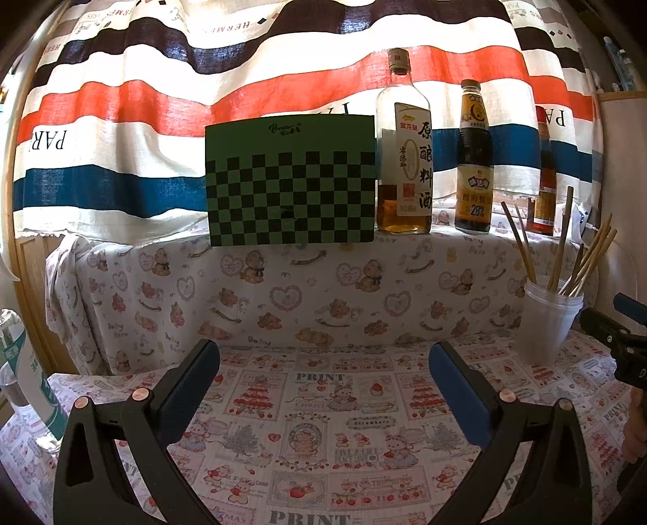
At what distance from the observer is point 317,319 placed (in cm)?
29.2

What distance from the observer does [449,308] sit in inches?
11.84

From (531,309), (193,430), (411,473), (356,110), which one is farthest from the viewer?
(356,110)

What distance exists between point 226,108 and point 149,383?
0.393 metres

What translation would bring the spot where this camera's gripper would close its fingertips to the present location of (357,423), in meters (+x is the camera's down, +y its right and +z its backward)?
(0.105, 0.033, -0.063)

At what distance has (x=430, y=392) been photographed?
0.729 ft

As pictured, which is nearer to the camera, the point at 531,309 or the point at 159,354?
the point at 531,309

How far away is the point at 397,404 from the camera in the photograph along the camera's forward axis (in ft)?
0.698

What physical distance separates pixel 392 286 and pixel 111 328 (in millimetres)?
432

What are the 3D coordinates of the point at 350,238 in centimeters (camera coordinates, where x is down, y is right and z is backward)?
(-3.2, 3.0, -25.2)

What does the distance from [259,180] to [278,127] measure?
0.188ft

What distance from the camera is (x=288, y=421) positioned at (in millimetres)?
198

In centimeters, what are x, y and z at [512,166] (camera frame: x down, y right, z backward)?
(-15.0, 27.9, -25.9)

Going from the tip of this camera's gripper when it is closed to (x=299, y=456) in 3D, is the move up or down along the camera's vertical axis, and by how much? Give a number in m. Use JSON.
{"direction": "down", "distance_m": 0.116}

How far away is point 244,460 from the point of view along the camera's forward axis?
0.149 m

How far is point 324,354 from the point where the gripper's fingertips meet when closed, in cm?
18.7

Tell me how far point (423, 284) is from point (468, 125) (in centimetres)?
24.6

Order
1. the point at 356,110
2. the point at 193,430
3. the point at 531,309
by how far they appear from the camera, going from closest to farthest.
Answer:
the point at 193,430 → the point at 531,309 → the point at 356,110

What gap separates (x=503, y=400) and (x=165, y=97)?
0.443 metres

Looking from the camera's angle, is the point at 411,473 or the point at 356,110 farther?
the point at 356,110

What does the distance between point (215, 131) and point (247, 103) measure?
10.6 cm

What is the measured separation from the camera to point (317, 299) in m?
0.284

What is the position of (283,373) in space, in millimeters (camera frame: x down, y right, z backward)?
(119, -44, -266)

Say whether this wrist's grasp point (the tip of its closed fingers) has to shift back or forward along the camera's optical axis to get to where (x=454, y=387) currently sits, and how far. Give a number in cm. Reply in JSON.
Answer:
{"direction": "back", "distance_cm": 5.4}

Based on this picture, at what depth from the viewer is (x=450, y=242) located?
10.91 inches

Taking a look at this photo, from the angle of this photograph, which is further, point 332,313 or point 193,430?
point 332,313

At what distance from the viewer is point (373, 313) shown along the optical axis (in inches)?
11.56
